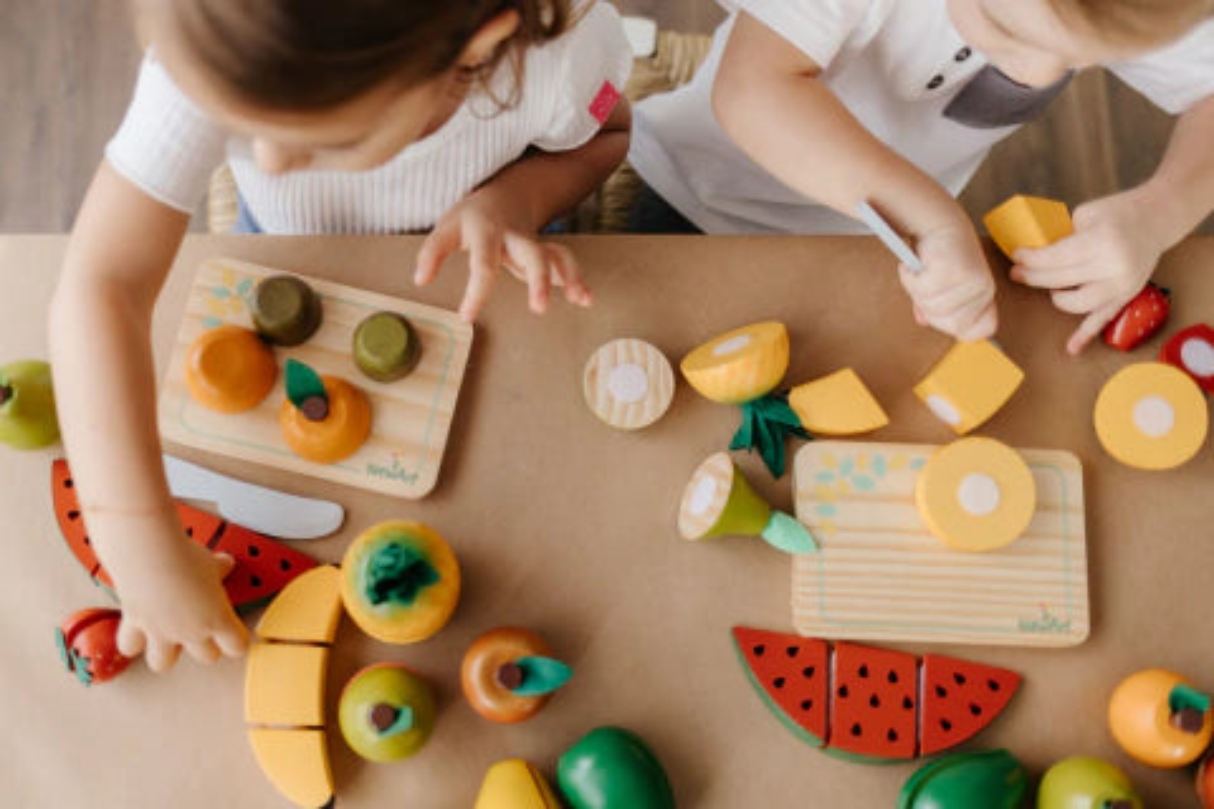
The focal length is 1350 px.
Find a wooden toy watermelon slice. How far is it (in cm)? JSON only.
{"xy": [871, 693], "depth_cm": 79.5}
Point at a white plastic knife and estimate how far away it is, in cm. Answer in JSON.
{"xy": [254, 501], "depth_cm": 81.3}
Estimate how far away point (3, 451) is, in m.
0.818
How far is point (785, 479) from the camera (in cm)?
83.2
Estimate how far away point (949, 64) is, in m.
0.903
